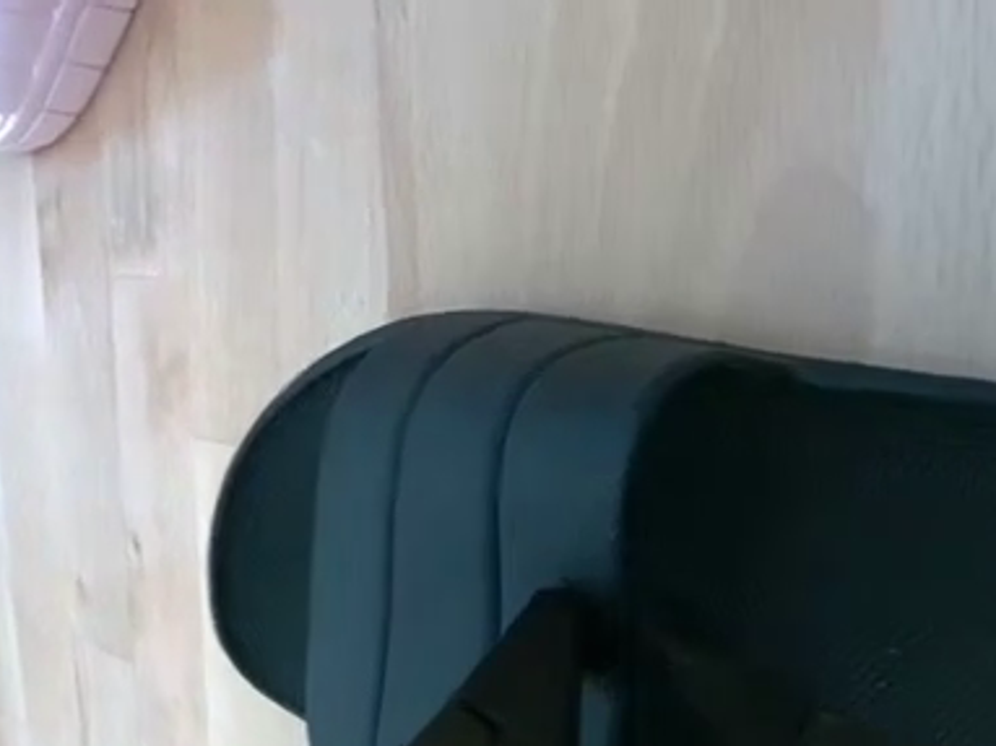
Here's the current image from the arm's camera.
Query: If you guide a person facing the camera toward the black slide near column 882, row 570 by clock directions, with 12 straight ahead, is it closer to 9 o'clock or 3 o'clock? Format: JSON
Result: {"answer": "9 o'clock"}
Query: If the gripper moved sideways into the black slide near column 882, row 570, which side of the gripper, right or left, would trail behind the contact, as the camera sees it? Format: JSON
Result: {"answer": "left"}
